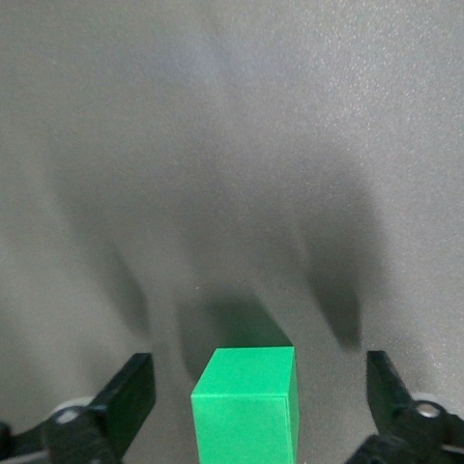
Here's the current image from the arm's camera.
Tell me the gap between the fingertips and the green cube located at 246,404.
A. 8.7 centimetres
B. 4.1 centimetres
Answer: B. 4.1 centimetres
